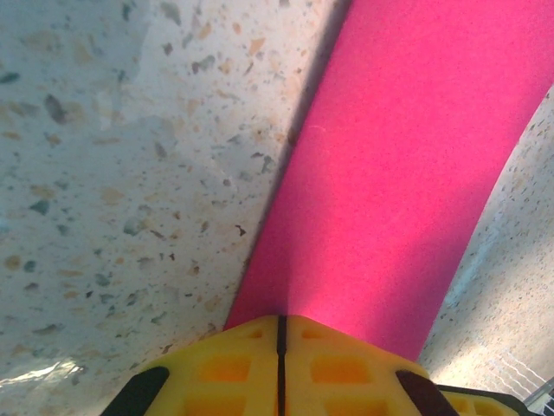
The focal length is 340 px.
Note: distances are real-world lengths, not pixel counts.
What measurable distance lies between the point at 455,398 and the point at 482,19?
152 mm

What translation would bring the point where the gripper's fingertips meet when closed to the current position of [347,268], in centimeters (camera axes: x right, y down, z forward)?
(1.9, -1.7, 0.4)

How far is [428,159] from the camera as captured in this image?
0.097m

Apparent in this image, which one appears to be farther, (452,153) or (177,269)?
(452,153)

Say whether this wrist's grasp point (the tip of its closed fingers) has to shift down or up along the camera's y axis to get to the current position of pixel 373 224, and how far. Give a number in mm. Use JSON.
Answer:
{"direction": "up", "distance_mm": 30}

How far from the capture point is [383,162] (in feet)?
0.285

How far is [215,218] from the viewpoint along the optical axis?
6.8 centimetres

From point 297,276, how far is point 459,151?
64 mm

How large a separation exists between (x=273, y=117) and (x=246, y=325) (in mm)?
49

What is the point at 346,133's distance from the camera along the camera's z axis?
75 mm

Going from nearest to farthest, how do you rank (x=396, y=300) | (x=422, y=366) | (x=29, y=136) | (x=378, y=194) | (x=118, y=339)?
(x=29, y=136) → (x=118, y=339) → (x=378, y=194) → (x=396, y=300) → (x=422, y=366)

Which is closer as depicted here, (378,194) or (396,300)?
(378,194)

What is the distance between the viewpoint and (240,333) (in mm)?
77

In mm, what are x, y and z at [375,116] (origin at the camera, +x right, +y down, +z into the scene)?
(23, -21, 78)

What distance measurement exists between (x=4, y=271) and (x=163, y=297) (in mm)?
27

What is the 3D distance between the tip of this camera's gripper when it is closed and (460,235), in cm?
8.0

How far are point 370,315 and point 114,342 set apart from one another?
0.270 feet

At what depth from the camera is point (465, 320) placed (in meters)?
0.176

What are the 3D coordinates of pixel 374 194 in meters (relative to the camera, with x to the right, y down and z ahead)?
(0.026, -0.003, 0.090)

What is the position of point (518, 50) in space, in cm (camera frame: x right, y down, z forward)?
(7.0, -4.6, 9.7)

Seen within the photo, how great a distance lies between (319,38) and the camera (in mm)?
62

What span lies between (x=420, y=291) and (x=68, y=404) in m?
0.116

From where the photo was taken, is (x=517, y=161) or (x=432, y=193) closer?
(x=432, y=193)

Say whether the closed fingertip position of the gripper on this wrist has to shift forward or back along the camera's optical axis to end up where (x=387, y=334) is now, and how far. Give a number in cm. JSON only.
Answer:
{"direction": "forward", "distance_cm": 3.7}

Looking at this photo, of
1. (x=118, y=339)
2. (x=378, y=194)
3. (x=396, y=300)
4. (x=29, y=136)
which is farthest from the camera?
(x=396, y=300)

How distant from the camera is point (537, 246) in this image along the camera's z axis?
0.609ft

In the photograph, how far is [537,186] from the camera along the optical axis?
0.148 m
